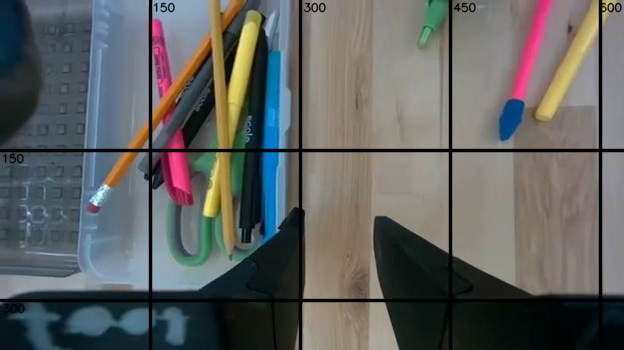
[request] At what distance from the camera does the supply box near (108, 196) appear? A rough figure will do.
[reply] 0.20 m
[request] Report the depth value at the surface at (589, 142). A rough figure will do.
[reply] 0.19 m
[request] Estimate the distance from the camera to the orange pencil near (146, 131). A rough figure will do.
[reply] 0.21 m
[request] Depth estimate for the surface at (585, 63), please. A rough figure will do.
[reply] 0.19 m
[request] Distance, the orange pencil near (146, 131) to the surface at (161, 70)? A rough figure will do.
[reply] 0.05 m
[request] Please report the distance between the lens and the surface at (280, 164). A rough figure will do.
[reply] 0.20 m
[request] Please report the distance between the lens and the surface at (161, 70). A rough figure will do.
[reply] 0.22 m
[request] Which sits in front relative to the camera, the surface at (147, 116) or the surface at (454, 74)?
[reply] The surface at (454, 74)
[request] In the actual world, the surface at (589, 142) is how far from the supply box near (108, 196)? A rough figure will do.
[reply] 0.30 m
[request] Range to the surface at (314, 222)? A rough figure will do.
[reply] 0.21 m
